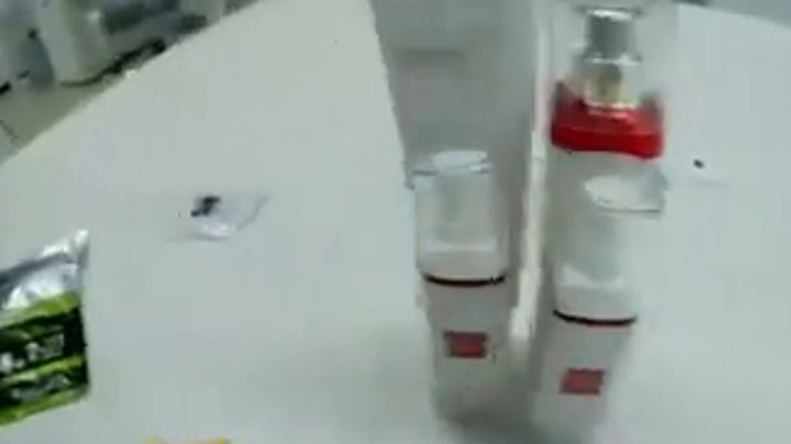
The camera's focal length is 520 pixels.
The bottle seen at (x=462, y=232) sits 0.153 metres from the camera.
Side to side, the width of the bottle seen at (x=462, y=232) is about 0.030 metres.
